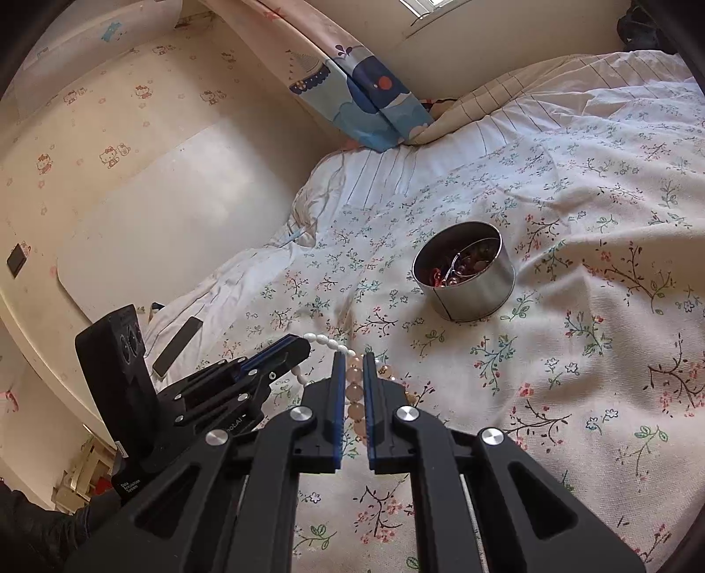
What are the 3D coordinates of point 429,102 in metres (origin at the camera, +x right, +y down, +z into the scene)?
(0.301, -0.766, 0.846)

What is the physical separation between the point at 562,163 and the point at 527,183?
0.062 meters

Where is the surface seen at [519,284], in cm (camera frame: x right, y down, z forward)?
(15.5, -1.1, 22.0)

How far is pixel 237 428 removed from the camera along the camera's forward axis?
0.410ft

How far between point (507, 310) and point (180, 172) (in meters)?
1.065

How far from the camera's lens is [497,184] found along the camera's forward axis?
0.332 metres

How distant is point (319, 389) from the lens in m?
0.097

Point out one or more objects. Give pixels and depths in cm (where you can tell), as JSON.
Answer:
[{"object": "white bead bracelet", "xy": [321, 340]}, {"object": "pink bead bracelet", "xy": [355, 392]}, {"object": "dark phone", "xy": [176, 346], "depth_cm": 49.3}]

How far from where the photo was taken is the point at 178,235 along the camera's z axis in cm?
76.5

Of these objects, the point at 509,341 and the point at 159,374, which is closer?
the point at 509,341

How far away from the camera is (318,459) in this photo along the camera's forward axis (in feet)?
0.213

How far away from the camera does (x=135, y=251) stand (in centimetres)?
66.5

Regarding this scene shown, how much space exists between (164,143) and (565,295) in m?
1.204

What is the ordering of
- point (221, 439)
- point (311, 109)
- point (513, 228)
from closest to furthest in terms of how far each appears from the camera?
point (221, 439), point (513, 228), point (311, 109)

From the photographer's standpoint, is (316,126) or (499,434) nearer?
(499,434)

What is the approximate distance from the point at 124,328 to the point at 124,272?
78.7cm

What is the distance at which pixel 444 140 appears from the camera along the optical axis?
722mm

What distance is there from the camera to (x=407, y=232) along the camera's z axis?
0.434 m
